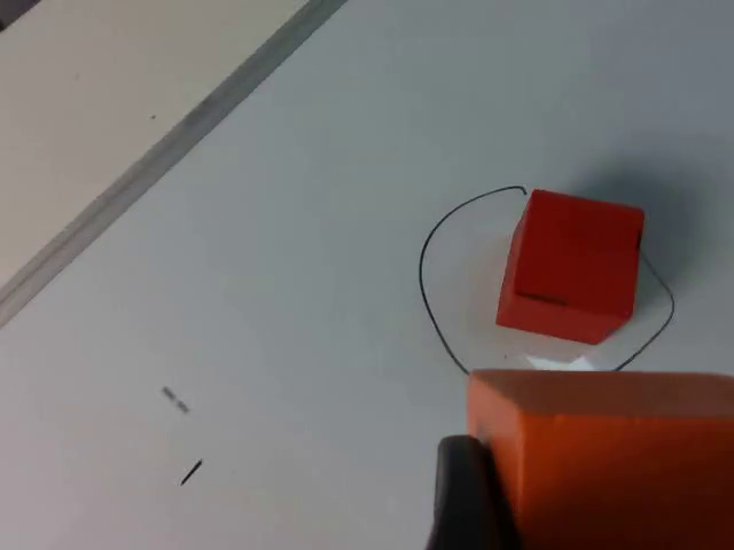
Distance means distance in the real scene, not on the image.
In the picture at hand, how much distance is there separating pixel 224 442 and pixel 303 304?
0.252ft

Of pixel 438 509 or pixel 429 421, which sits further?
pixel 429 421

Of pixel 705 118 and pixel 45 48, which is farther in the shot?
pixel 45 48

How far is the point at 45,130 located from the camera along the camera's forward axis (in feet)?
1.330

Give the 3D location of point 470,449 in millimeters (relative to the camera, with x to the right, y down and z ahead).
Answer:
(15, 25, 109)

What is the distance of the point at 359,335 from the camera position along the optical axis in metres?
0.347

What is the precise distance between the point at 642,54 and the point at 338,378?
0.801 feet

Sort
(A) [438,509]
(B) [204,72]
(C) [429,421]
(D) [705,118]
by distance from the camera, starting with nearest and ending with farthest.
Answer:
(A) [438,509] < (C) [429,421] < (D) [705,118] < (B) [204,72]

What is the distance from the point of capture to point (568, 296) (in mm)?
289

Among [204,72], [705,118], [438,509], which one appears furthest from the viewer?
[204,72]

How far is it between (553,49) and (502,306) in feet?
0.540

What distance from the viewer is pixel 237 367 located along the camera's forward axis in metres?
0.345

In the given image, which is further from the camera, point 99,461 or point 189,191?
point 189,191

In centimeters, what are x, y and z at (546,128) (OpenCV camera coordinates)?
(9.4, -8.5, 37.8)

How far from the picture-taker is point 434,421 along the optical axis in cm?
33.2

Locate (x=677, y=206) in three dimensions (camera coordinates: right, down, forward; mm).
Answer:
(156, -41, 361)

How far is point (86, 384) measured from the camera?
34.8 cm

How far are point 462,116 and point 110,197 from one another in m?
0.196

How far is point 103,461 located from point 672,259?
29.3 cm

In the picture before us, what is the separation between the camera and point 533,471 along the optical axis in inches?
3.64

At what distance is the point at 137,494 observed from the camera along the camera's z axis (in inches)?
12.96

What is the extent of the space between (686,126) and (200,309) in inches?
10.69

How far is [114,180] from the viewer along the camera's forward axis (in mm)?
386
